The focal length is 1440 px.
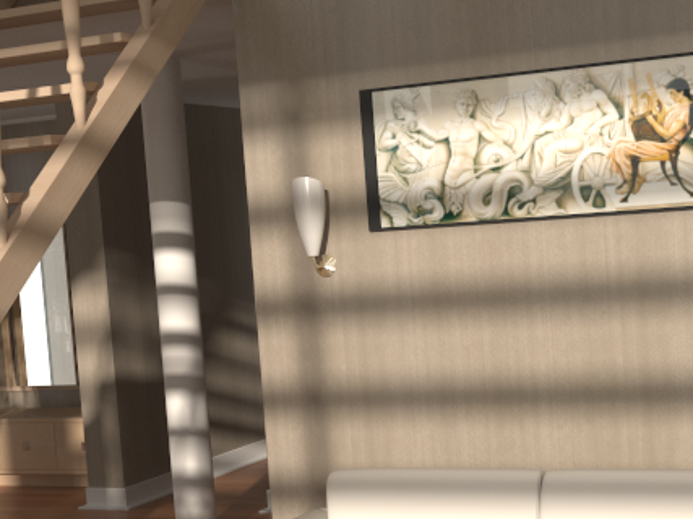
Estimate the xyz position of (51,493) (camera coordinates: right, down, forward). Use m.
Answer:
(-1.84, 1.46, 8.94)

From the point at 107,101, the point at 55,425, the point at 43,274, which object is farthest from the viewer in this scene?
the point at 43,274

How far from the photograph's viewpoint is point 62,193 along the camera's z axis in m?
4.23

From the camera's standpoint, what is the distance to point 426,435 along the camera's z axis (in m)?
4.99

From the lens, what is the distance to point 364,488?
460cm

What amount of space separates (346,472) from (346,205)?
97 centimetres

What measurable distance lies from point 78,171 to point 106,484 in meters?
4.34

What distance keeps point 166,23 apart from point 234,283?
4.85 m

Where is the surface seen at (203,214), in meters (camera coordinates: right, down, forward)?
(-0.91, -0.28, 9.25)

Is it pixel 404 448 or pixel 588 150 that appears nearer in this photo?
pixel 588 150

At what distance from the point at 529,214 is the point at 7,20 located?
1984 millimetres

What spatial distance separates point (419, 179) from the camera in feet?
16.2

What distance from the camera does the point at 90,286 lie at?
8275 mm

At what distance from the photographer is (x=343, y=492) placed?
463cm

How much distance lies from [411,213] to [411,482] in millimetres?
960

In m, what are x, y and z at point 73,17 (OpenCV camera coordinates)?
(-0.81, -0.72, 4.36)

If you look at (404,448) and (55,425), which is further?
(55,425)

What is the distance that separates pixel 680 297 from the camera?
4.59 metres

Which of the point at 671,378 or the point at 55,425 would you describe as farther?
the point at 55,425

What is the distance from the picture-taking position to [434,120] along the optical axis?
4.90 m

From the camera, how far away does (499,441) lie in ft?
16.0

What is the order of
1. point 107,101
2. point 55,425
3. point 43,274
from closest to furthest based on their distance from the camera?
point 107,101 < point 55,425 < point 43,274

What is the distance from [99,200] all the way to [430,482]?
419 cm
